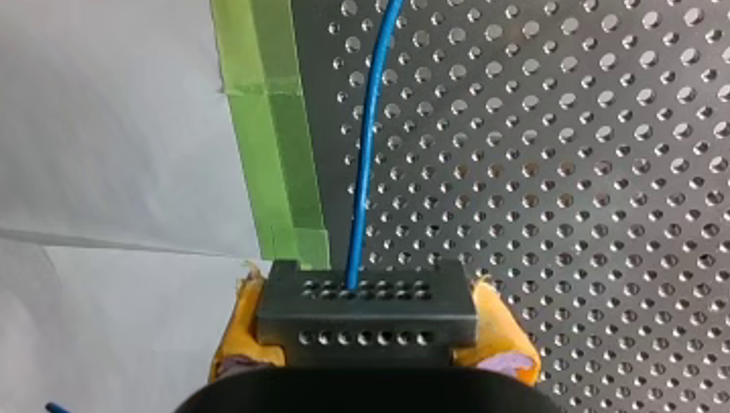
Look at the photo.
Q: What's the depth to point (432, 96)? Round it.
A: 36 cm
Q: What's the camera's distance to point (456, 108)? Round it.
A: 36 cm
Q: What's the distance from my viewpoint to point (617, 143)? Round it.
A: 35 cm
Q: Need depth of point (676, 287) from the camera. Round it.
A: 38 cm
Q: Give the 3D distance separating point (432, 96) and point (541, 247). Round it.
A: 12 cm
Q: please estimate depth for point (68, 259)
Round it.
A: 48 cm
